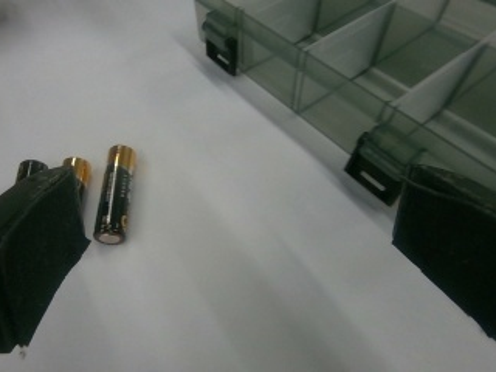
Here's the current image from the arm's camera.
Q1. Compute the depth of the gold cap at [121, 152] in camera coordinates. Report lengths in cm. Digits only.
A1. 16.8

Q2. Find the distance between the AA battery at [110, 233] and the gold cap at [121, 152]. Report lengths in cm. Digits only.
A2. 4.3

Q3. What's the grasp width for the AA battery at [110, 233]? Report lengths in cm. Digits only.
A3. 1.3

